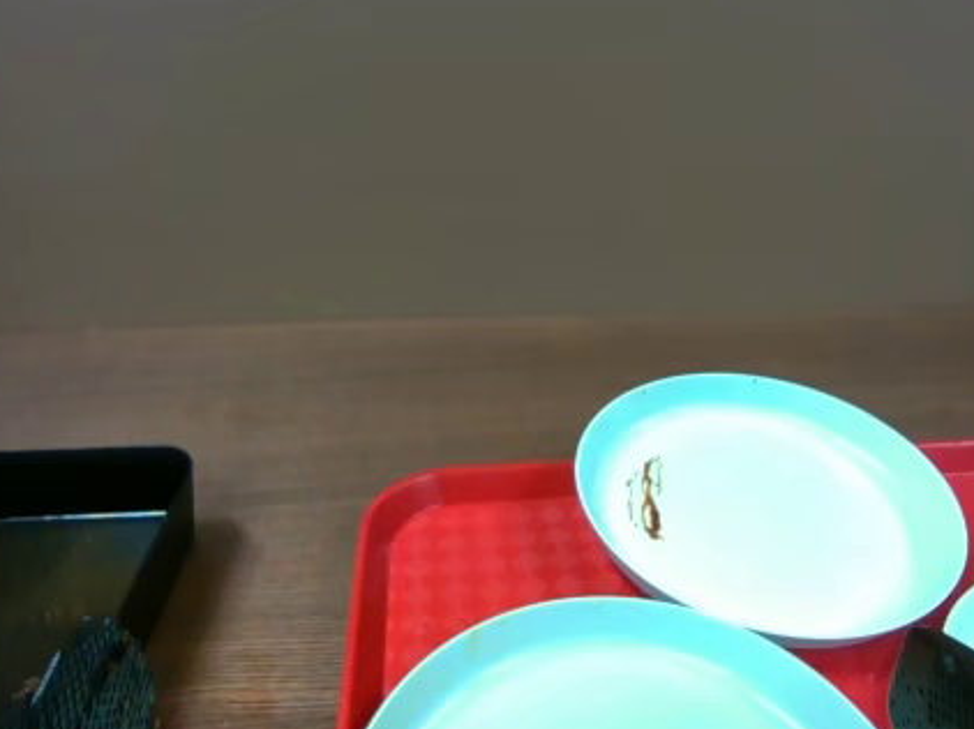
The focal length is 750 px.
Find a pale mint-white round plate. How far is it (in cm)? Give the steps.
Location: (603, 704)
Edge pixels: (379, 708), (855, 708)
Size in the image = 855 - 379 = 476 px
Physical size ~ 16.7 cm
Distance = focal length * physical size / size in the image = 750 * 16.7 / 476 = 26.3 cm
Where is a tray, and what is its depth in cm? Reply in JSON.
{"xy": [481, 545], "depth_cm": 36.9}
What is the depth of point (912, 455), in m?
0.382
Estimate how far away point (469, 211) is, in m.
0.579
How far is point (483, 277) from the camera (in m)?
0.608
